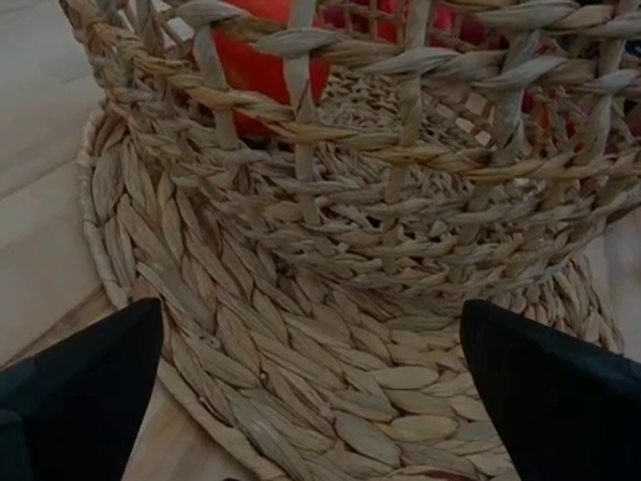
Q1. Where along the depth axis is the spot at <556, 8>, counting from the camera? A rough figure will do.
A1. around 11 centimetres

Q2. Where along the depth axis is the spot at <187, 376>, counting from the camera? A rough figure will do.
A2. around 18 centimetres

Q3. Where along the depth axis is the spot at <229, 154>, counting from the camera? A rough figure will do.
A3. around 16 centimetres

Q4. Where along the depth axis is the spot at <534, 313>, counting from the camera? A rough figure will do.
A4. around 31 centimetres

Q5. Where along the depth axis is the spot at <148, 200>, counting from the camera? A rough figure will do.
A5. around 22 centimetres

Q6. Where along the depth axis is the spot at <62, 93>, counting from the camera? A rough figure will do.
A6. around 25 centimetres

